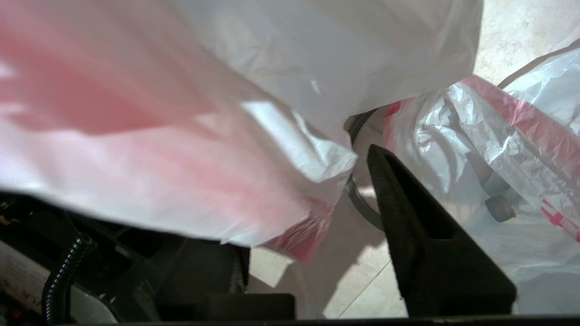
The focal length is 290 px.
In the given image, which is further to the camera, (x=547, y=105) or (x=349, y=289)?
(x=349, y=289)

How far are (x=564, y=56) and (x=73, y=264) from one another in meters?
0.637

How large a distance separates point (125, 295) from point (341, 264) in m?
0.347

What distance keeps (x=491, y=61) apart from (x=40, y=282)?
62.5cm

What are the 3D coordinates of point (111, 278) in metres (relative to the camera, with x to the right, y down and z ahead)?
(-0.227, 0.147, 0.369)

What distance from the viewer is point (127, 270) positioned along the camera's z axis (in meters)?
0.388

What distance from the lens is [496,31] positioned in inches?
15.08

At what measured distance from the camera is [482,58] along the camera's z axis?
39.5 centimetres

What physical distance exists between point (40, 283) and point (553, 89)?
65.1 centimetres

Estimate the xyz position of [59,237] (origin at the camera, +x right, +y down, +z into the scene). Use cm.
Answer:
(-28.3, 9.1, 35.6)

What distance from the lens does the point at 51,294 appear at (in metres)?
0.329

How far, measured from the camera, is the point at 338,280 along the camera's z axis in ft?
1.809

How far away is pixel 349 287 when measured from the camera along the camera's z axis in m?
0.550

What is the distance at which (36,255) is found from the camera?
332 millimetres

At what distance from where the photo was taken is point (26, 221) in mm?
355

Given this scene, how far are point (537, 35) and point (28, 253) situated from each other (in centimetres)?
67.0

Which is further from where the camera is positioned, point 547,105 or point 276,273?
point 276,273

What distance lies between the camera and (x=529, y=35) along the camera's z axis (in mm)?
377

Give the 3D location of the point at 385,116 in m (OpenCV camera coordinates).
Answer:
(0.138, -0.067, 0.427)
